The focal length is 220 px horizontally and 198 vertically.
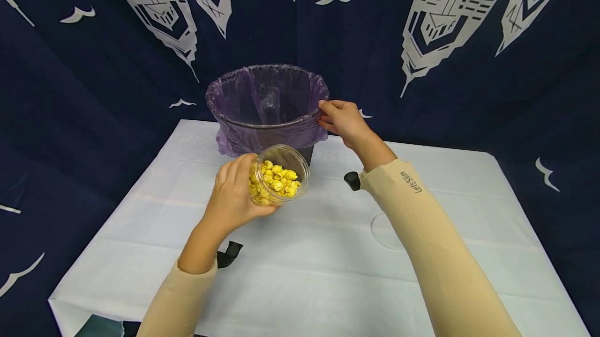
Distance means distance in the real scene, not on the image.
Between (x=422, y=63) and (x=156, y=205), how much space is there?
2.422ft

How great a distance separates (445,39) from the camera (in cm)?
44.4

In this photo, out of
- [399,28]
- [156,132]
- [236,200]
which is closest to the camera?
[236,200]

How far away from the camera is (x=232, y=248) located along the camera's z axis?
389 mm

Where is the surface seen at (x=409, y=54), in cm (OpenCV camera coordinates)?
(25.6, -28.1, 49.4)

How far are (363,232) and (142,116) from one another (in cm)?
65.2

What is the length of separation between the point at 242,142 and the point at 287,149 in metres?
0.114

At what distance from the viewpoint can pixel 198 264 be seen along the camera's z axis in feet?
1.023

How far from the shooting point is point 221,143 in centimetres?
50.7

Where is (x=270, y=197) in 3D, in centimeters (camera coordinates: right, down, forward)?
(-3.9, 5.4, 37.6)

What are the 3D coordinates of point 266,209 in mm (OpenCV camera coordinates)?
(-43, 71, 348)

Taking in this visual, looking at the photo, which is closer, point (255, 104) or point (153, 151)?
point (255, 104)

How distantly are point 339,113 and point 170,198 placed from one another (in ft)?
1.622

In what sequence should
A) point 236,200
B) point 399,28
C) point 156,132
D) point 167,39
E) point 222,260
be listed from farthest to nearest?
point 156,132 → point 167,39 → point 399,28 → point 222,260 → point 236,200

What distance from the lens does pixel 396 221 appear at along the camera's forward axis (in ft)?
0.975

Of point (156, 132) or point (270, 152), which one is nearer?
point (270, 152)

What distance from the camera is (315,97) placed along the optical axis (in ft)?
1.500

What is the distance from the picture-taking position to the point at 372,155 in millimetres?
324

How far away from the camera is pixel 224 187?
0.321 m

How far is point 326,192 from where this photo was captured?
0.594 m

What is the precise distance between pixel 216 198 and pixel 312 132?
0.235 meters

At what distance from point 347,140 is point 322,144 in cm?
35.4
